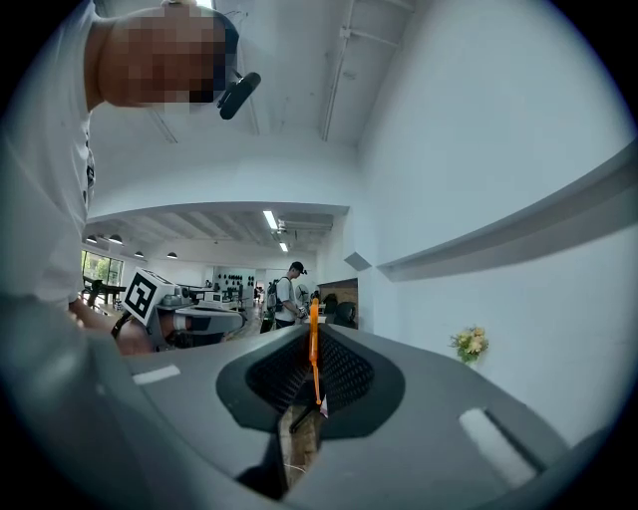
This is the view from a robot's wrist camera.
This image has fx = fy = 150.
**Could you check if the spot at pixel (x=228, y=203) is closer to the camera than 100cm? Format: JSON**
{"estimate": false}

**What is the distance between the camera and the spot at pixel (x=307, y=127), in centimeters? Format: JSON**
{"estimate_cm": 175.0}

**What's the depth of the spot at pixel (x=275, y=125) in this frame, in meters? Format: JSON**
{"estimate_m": 1.661}

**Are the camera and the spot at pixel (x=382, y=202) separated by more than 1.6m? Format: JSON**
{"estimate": false}

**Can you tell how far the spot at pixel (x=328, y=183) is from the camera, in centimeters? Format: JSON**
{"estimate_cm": 162.6}

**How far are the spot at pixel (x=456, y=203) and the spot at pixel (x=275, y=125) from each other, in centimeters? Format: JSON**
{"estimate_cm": 226.3}

